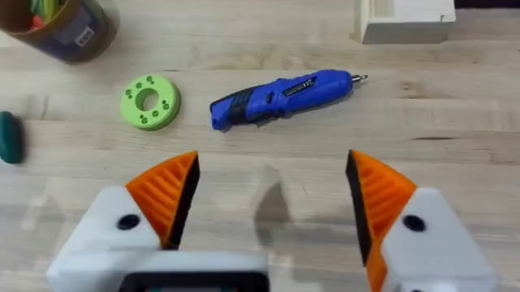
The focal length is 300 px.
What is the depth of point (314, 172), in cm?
41.3
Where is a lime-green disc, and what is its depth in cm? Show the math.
Location: (152, 118)
Edge pixels: (124, 89), (176, 115)
Size in the image = sqrt((176 - 124)^2 + (115 - 89)^2) = 58 px
Actual size ≈ 9.3 cm
Distance = focal length * actual size / size in the image = 300 * 9.3 / 58 = 48.1 cm
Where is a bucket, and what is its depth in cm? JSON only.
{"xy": [69, 37], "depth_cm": 45.4}
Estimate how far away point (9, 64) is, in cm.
53.1
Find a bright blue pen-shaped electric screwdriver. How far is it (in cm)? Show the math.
Location: (271, 100)
Edge pixels: (211, 114), (363, 79)
Size in the image = sqrt((363 - 211)^2 + (114 - 79)^2) = 156 px
Actual size ≈ 22.5 cm
Distance = focal length * actual size / size in the image = 300 * 22.5 / 156 = 43.3 cm
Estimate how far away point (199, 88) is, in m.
0.469
